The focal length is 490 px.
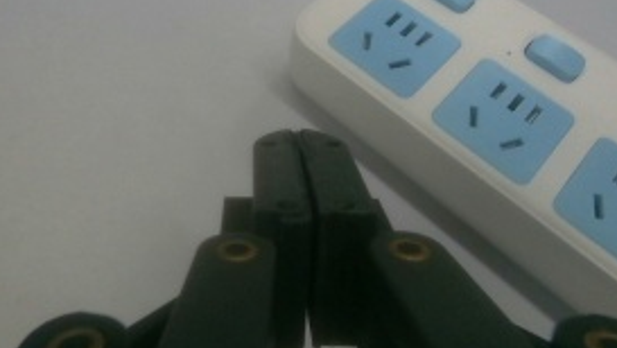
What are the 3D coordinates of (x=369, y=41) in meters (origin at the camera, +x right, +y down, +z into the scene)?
(0.020, -0.045, 0.168)

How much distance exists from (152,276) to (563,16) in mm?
204

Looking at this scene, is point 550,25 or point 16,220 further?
point 550,25

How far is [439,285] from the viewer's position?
0.067 meters

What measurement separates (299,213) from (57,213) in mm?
116

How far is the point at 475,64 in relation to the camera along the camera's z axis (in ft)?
0.554

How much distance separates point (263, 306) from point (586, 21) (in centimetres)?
22.4

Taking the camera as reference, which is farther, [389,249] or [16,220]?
[16,220]

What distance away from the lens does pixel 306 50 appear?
16.7 centimetres

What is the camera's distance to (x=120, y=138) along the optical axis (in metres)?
0.175

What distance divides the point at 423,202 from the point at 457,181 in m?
0.021

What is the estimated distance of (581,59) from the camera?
0.172 m

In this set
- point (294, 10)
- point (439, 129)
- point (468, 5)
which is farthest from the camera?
point (294, 10)

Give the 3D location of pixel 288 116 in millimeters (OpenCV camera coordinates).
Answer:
(-8, -22, 187)

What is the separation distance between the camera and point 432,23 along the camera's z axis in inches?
6.88

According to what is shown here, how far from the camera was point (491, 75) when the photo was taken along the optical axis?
16.7 cm

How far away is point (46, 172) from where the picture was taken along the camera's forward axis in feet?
0.543

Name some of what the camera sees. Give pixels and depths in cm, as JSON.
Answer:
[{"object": "power strip", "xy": [507, 105], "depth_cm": 16.3}]
